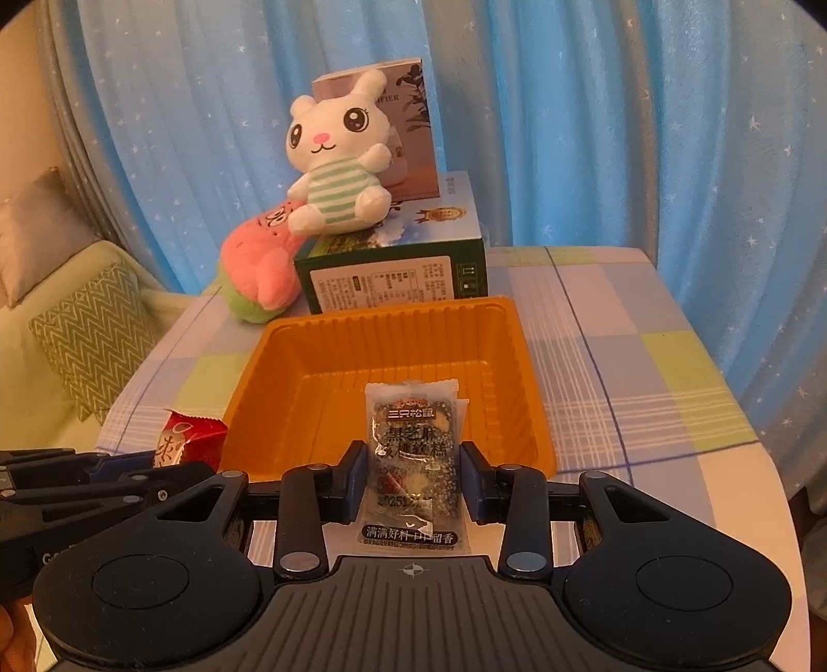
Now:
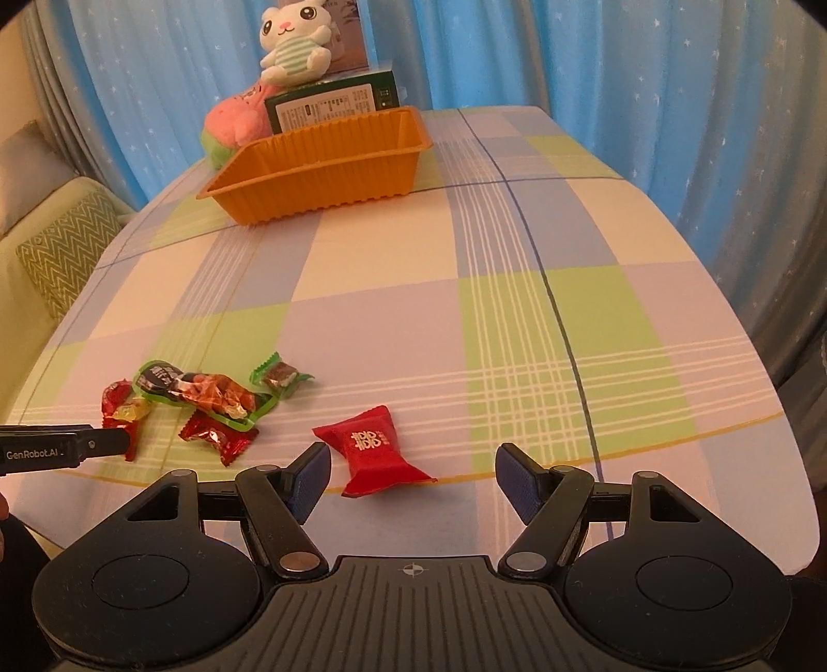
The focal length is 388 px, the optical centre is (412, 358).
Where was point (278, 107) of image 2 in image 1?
[313, 274]
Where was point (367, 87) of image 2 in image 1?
[444, 260]
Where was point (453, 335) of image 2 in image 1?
out of view
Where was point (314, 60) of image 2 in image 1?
[366, 208]
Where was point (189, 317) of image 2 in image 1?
hidden
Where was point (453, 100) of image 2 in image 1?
[535, 219]
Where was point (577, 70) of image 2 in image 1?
[688, 196]
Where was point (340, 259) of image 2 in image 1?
hidden
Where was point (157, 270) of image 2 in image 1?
hidden
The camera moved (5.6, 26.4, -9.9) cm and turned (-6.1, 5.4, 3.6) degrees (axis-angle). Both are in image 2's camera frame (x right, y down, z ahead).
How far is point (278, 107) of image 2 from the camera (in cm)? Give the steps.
In image 1: (313, 274)
Lens distortion: too large to triangulate
Depth by eye ≈ 48.5 cm
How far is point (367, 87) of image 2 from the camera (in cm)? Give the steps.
In image 1: (444, 260)
Lens distortion: too large to triangulate
Depth by eye ≈ 47.3 cm
